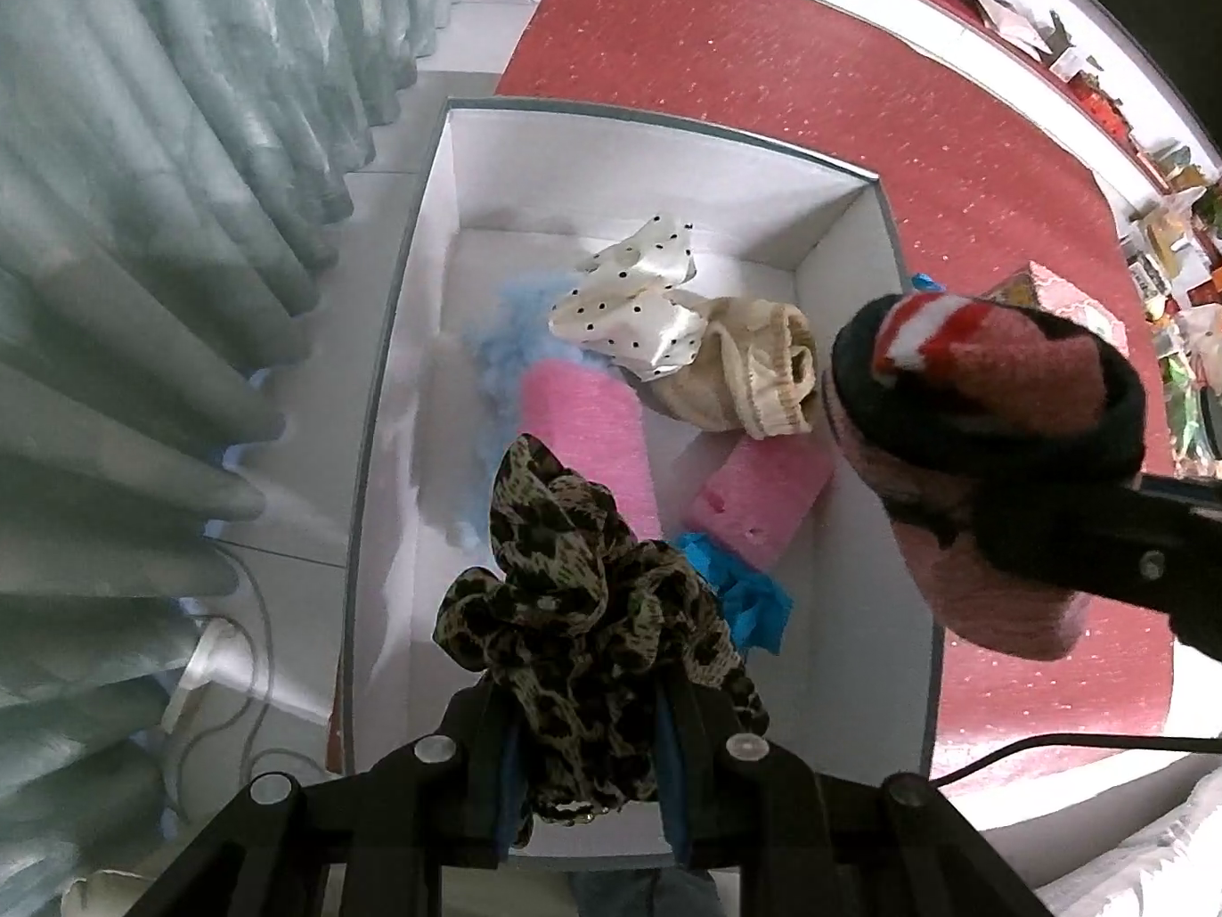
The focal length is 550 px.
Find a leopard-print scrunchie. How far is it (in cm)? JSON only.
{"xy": [593, 609], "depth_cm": 10.0}
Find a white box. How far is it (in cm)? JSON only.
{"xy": [529, 183], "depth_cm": 22.8}
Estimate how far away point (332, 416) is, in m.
0.773
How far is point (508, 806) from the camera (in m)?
0.076
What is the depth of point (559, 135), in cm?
19.6
